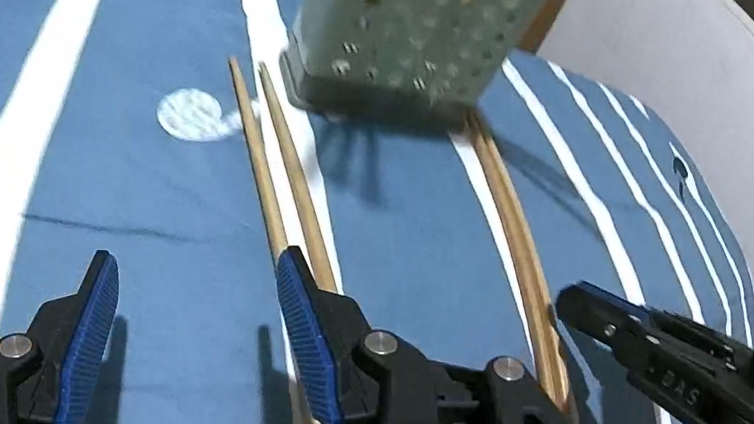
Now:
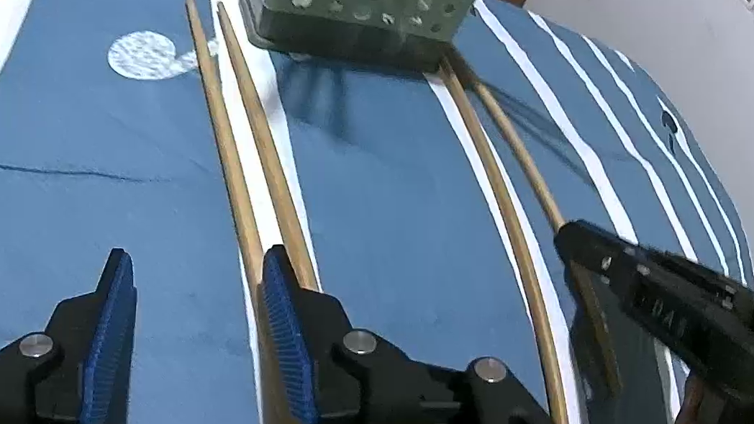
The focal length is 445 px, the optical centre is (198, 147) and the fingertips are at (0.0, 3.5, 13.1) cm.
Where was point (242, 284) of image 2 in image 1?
[282, 338]
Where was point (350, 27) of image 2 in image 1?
[384, 91]
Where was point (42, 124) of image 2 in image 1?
[97, 181]
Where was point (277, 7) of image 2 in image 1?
[317, 72]
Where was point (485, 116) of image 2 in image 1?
[504, 175]
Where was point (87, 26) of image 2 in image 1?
[135, 81]
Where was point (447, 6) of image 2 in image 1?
[475, 71]
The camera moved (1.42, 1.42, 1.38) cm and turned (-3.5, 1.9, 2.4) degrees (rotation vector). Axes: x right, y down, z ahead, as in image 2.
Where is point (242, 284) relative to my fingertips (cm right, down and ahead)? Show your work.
Match in image 1: (282, 338)
Lens distortion: too large to triangulate
Depth by eye ≈ 14.3 cm
Right of the camera ≈ 1.5 cm
Down from the camera ≈ 4.6 cm
From the fingertips = (right, down, depth) − fingertips = (1.5, 4.6, 14.3) − (0.0, 3.5, 13.1) = (1.5, 1.1, 1.2) cm
Between the fingers? maybe
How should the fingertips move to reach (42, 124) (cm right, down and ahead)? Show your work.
Match in image 1: (97, 181)
Lens distortion: too large to triangulate
Depth by eye ≈ 17.4 cm
Right of the camera ≈ -6.4 cm
Down from the camera ≈ -0.9 cm
From the fingertips = (right, down, depth) − fingertips = (-6.4, -0.9, 17.4) − (0.0, 3.5, 13.1) = (-6.4, -4.4, 4.3) cm
Between the fingers? no
